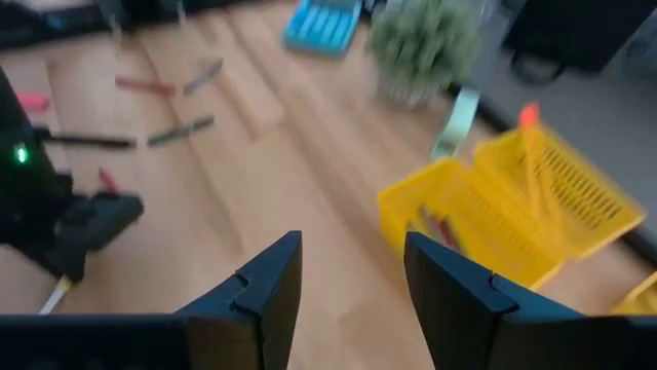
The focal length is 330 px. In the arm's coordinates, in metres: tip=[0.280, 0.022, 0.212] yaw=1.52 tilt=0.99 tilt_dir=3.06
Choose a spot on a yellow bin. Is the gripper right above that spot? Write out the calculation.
Yellow bin: pixel (500, 241)
Going straight down, the gripper lands at: (325, 361)
Error right in the image ≈ 0.180 m
Error up in the image ≈ 0.111 m
Image right, in the arm's axes = (cos(yaw), sin(yaw)) = (cos(1.52), sin(1.52)) = (0.051, 0.999)
Image up, in the arm's axes = (-sin(yaw), cos(yaw)) = (-0.999, 0.051)
Move = error right · image right + error up · image up = 0.180 · (0.051, 0.999) + 0.111 · (-0.999, 0.051) = (-0.102, 0.185) m
Target = tip + move = (0.280, 0.022) + (-0.102, 0.185) = (0.178, 0.207) m
Distance to move = √((-0.102)² + 0.185²) = 0.211 m
Lined up (within 0.02 m)? 0.211 ≥ 0.02, so no
